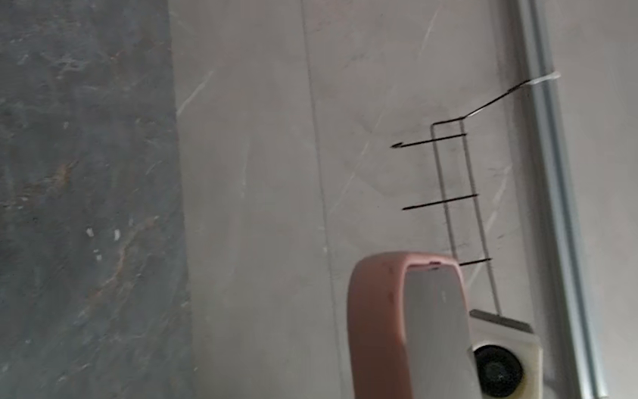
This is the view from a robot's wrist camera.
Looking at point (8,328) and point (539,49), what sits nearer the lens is point (8,328).
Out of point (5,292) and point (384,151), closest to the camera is point (5,292).
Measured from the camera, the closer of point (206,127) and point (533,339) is point (533,339).
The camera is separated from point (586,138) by 0.667 m.
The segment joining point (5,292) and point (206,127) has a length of 0.429 m.
